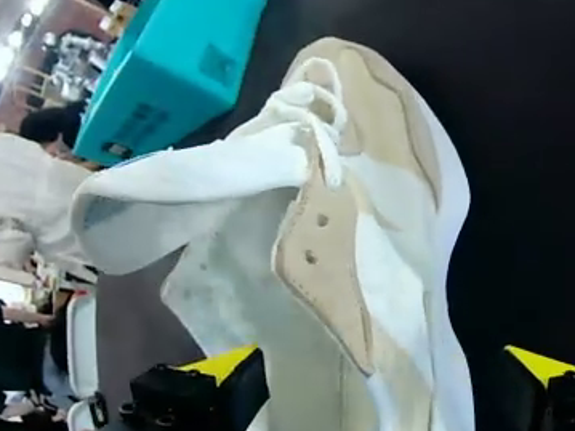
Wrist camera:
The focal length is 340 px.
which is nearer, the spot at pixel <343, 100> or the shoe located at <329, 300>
the shoe located at <329, 300>
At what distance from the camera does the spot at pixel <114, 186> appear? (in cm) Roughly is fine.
Estimated at 8 cm.
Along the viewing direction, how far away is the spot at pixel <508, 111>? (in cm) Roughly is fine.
I'd say 16 cm.
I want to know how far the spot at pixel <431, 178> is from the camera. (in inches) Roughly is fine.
That's 6 in.
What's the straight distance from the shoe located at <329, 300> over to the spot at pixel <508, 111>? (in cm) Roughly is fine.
16 cm or so.
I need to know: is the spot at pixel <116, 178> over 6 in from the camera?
No.
